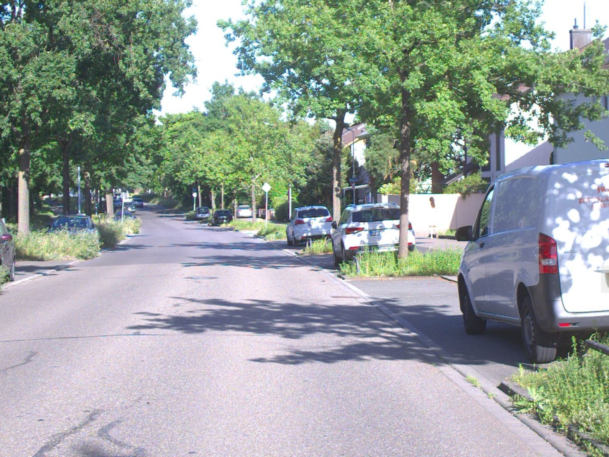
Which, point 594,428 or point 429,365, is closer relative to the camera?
point 594,428

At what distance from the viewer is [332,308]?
20.9 metres

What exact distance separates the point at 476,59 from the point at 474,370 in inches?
594

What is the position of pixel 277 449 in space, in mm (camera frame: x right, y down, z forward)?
(-173, 1393, 8683)

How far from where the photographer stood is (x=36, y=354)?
48.2 feet

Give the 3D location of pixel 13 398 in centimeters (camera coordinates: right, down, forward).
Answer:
(-235, 136, 1103)

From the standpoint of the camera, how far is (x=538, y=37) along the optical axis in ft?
96.8

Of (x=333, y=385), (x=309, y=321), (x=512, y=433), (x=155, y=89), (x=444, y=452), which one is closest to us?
(x=444, y=452)

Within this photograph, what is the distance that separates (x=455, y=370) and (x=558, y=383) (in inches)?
96.4

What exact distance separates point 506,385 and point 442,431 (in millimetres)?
2507

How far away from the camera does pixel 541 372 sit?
12542 mm

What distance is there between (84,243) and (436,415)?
35866 mm

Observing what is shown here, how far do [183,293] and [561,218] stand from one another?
1273cm

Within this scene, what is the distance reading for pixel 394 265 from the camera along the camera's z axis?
30.3 m

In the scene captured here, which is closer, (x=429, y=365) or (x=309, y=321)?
(x=429, y=365)

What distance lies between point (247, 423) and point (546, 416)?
2.15m

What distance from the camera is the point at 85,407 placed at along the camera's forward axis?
1042 cm

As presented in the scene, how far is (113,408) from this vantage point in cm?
1033

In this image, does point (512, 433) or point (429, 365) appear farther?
point (429, 365)

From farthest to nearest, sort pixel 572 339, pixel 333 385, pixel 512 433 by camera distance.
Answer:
pixel 572 339 → pixel 333 385 → pixel 512 433

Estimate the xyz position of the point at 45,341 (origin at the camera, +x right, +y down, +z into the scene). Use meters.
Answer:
(-3.06, 1.32, 16.18)

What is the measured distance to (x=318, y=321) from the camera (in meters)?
18.5

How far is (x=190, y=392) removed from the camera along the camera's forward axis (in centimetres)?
1136
